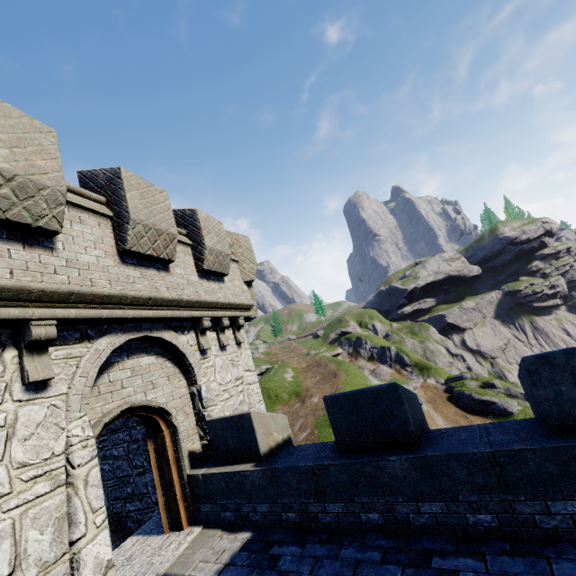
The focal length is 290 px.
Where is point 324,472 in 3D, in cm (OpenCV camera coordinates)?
(61, 307, 480)

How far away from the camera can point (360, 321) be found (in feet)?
231

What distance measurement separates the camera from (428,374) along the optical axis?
4225 centimetres

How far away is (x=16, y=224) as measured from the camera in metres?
4.01

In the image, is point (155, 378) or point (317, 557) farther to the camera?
point (155, 378)

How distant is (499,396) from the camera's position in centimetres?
3316

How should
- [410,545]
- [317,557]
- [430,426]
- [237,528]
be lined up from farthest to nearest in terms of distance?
[430,426] > [237,528] > [317,557] > [410,545]

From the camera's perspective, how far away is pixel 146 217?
6.09 metres

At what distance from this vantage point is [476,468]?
3.79 m

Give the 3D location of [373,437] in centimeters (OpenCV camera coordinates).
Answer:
(139, 245, 471)

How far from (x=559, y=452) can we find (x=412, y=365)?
4616 cm

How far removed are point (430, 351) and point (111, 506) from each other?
57.1m

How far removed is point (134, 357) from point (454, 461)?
20.2ft

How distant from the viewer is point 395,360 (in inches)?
1876

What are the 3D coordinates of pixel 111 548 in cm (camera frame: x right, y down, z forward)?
(-258, 380, 420)

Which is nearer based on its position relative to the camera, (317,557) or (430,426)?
(317,557)

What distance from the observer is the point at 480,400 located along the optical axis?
3378cm

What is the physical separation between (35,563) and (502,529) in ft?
19.2

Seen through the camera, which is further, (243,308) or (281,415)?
(243,308)

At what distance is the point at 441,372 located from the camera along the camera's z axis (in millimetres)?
42125

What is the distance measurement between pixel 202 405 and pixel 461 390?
3864 cm

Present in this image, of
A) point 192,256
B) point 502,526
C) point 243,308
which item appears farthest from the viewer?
point 243,308

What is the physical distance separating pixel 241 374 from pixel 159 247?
16.1ft
